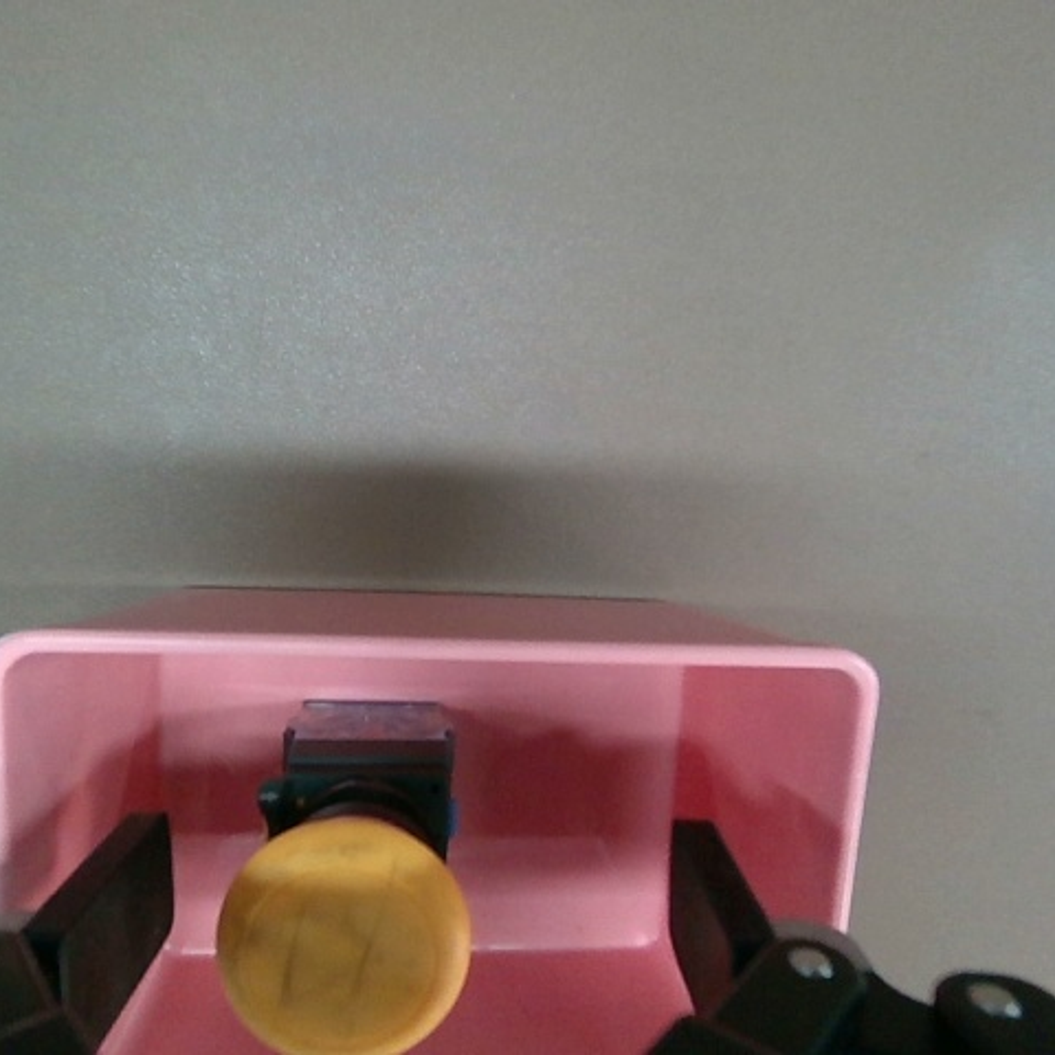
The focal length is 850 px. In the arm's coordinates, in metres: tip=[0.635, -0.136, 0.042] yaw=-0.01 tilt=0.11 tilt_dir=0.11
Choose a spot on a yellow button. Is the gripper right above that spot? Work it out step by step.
Yellow button: pixel (343, 922)
Where the gripper would land: (428, 840)
Offset right in the picture ≈ -0.014 m
Offset up in the picture ≈ 0.007 m, ignoring height (the point only appears below the landing spot because of the viewpoint)
Picture right, in the arm's axes = (cos(yaw), sin(yaw)) = (cos(-0.01), sin(-0.01)) = (1.000, -0.010)
Picture up, in the arm's axes = (-sin(yaw), cos(yaw)) = (0.010, 1.000)
Move = offset right × picture right + offset up × picture up = -0.014 × (1.000, -0.010) + 0.007 × (0.010, 1.000) = (-0.014, 0.007) m
Goal = tip + move = (0.635, -0.136) + (-0.014, 0.007) = (0.621, -0.129) m
Length of the move = √((-0.014)² + 0.007²) = 0.016 m
Lined up (within 0.02 m)? 0.016 < 0.02, so yes
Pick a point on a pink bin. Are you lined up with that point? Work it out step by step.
Pink bin: pixel (614, 719)
Where the gripper would land: (428, 840)
Offset right in the picture ≈ 0.050 m
Offset up in the picture ≈ 0.005 m
Picture right, in the arm's axes = (cos(yaw), sin(yaw)) = (cos(-0.01), sin(-0.01)) = (1.000, -0.010)
Picture up, in the arm's axes = (-sin(yaw), cos(yaw)) = (0.010, 1.000)
Move = offset right × picture right + offset up × picture up = 0.050 × (1.000, -0.010) + 0.005 × (0.010, 1.000) = (0.050, 0.005) m
Goal = tip + move = (0.635, -0.136) + (0.050, 0.005) = (0.685, -0.131) m
Length of the move = √(0.050² + 0.005²) = 0.050 m
Lined up (within 0.02 m)? 0.050 ≥ 0.02, so no
